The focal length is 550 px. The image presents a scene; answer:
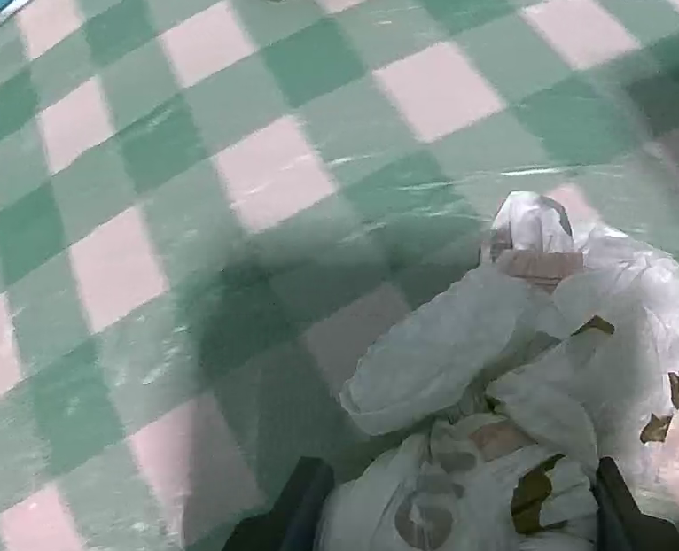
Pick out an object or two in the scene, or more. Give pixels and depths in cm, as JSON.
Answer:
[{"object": "crumpled white plastic bag", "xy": [509, 431], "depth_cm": 9.7}, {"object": "green checked tablecloth", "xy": [278, 112], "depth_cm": 17.4}]

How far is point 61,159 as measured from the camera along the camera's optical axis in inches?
7.23

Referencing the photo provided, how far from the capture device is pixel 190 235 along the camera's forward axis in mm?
164

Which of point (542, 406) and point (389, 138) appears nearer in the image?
point (542, 406)

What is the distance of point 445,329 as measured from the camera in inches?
4.30

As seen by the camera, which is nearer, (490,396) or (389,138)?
(490,396)

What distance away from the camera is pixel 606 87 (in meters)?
0.156

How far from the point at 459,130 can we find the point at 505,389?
0.297 feet

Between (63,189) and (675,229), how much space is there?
0.667 feet

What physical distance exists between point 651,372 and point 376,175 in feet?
0.315

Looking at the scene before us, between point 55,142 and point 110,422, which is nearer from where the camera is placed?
point 110,422

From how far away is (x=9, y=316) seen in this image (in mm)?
163

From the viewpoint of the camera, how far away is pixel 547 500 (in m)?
0.088

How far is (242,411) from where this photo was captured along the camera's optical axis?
14.2cm

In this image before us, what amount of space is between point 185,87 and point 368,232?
0.301 ft

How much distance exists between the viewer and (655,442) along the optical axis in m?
0.099

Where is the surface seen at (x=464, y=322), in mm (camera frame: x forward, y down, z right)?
(109, 10, 25)

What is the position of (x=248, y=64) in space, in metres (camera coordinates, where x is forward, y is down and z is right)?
(0.184, -0.075, -0.035)
